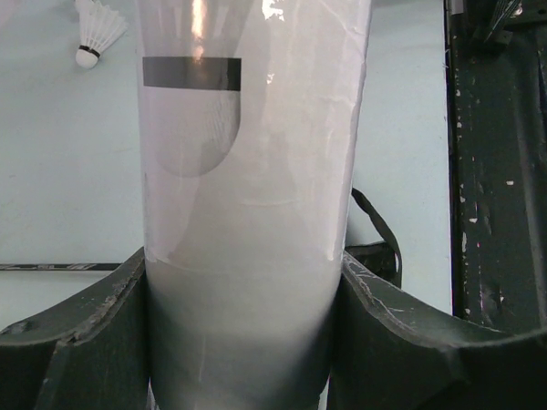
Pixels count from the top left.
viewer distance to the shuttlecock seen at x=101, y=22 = 52 centimetres
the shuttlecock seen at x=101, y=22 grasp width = 5 centimetres
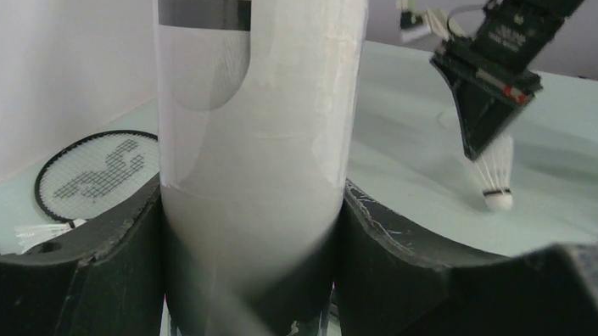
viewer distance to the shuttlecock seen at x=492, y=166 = 40 centimetres
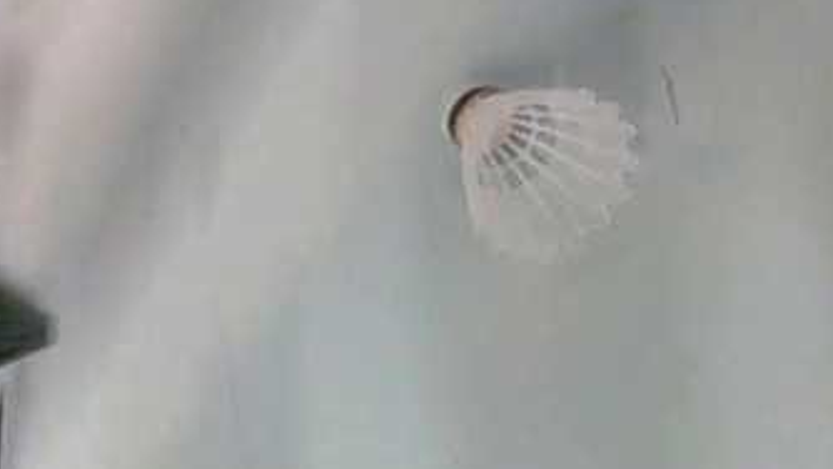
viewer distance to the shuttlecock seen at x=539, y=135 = 42 centimetres
